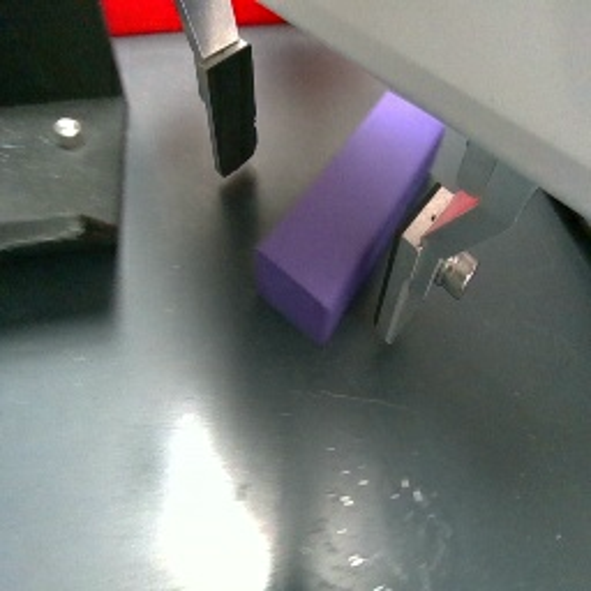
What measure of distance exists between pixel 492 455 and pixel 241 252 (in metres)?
0.109

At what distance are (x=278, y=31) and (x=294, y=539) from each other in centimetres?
22.9

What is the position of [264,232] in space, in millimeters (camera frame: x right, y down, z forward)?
(-11, -21, 159)

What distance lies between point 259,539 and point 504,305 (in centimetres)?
11.8

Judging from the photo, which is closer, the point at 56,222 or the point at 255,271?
the point at 56,222

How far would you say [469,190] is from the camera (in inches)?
3.61

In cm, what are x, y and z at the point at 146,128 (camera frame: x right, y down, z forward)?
(-7.4, -6.6, 18.7)

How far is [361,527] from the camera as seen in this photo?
0.357 feet

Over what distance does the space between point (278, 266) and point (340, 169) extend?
1.85 inches

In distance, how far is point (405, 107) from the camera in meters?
0.171

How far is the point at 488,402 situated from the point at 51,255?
0.175 m

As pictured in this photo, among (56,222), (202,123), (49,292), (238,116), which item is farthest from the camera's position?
(202,123)

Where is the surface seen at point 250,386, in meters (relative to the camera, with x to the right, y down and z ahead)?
(-0.014, 0.024, 0.127)

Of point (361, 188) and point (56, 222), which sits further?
point (361, 188)

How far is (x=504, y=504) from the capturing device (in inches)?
4.47

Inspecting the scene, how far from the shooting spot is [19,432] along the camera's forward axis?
11.6 cm

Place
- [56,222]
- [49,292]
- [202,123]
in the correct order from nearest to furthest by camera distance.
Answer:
1. [56,222]
2. [49,292]
3. [202,123]

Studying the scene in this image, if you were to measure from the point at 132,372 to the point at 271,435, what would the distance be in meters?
0.052

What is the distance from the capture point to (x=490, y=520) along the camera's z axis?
0.111 metres

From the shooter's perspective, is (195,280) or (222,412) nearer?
(222,412)

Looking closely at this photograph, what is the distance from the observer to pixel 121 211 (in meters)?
0.159

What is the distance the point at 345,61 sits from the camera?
0.742ft

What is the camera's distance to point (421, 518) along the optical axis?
0.363ft
